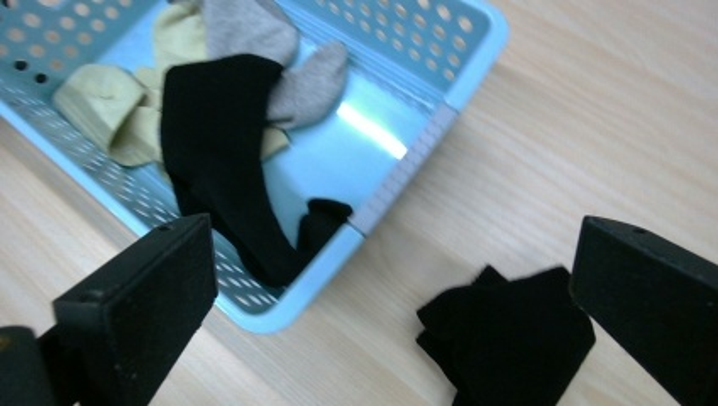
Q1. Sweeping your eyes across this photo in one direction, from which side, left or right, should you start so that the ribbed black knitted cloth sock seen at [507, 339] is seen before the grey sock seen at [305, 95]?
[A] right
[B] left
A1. [A]

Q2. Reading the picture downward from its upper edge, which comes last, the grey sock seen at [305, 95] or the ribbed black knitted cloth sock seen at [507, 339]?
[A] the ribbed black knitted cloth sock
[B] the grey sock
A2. [A]

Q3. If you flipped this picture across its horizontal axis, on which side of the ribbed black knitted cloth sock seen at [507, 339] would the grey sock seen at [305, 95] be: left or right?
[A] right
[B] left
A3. [B]

